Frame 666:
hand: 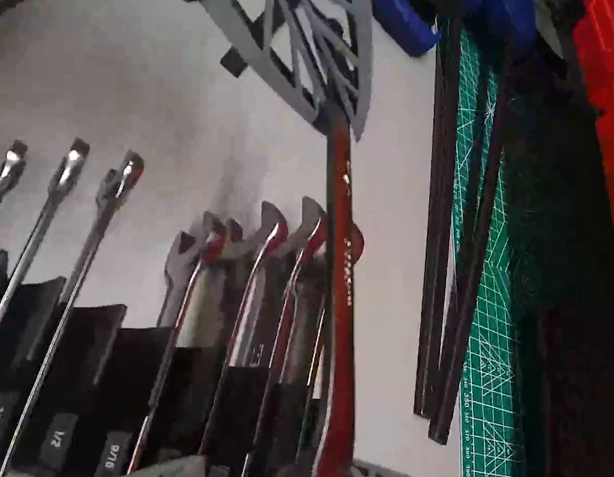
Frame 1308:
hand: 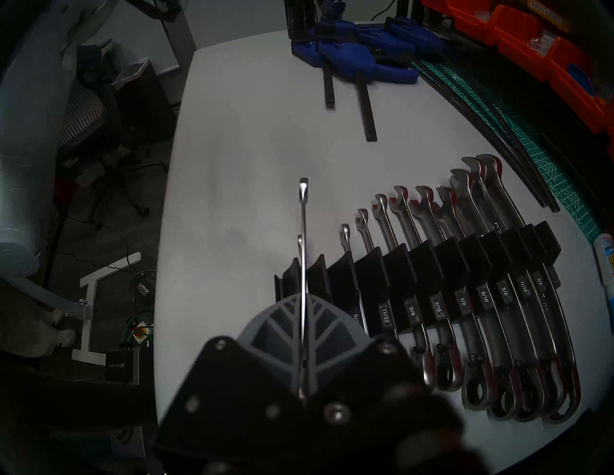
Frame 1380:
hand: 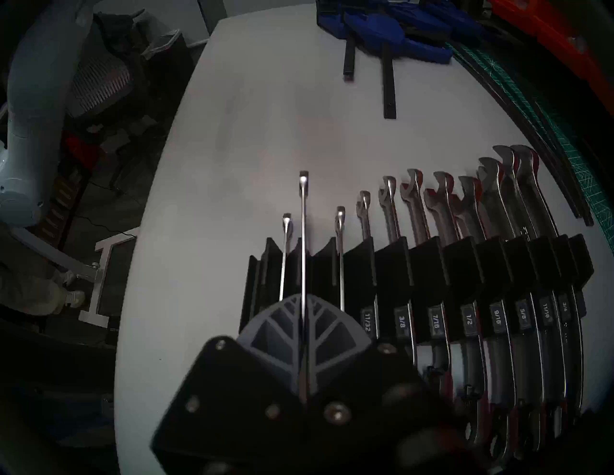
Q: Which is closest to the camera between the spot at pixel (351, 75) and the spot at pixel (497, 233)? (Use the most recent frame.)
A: The spot at pixel (497, 233)
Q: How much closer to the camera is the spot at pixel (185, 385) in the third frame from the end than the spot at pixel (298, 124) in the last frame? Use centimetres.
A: 6cm
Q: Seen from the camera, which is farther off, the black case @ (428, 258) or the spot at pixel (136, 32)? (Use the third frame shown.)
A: The spot at pixel (136, 32)
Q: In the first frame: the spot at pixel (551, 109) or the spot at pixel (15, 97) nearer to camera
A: The spot at pixel (15, 97)
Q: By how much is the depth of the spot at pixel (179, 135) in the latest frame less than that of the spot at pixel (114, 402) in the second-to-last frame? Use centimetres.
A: 8cm
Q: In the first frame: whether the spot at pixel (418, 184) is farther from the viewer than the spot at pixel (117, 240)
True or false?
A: True
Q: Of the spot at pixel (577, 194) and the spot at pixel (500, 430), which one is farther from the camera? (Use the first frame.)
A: The spot at pixel (577, 194)
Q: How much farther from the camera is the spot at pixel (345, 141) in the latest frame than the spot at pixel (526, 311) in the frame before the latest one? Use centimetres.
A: 8cm
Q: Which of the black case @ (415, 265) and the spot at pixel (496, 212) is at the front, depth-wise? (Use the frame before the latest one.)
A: The black case @ (415, 265)
